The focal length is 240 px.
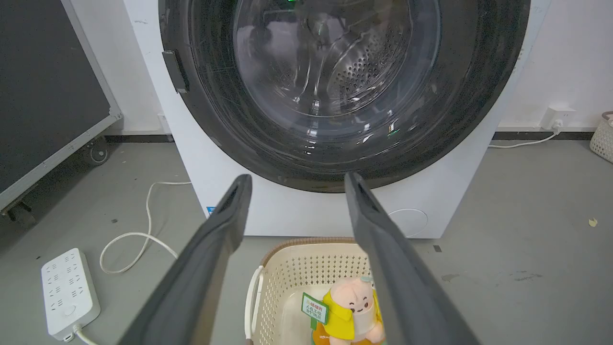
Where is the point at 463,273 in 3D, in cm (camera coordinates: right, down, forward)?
(38.6, 25.9, 55.7)

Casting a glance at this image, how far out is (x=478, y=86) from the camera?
32.5 cm

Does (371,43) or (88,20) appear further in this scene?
(88,20)

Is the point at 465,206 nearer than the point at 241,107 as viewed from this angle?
No

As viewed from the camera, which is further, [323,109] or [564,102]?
[564,102]

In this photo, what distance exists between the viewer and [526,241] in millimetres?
613

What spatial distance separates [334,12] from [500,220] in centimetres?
74.0

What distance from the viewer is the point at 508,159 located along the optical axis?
0.89 meters

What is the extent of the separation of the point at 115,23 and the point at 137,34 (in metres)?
0.74

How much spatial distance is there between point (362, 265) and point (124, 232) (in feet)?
2.32

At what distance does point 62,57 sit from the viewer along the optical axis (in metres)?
0.78

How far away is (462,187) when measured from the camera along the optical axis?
48.9 centimetres

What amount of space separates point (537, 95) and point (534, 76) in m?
0.09

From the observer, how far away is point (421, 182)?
19.14 inches

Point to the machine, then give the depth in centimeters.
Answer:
(297,178), 44.5 centimeters

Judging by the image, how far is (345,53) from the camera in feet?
1.27

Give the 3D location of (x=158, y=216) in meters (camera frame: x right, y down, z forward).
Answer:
(-0.469, 0.160, 0.745)

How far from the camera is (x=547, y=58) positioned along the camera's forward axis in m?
0.81
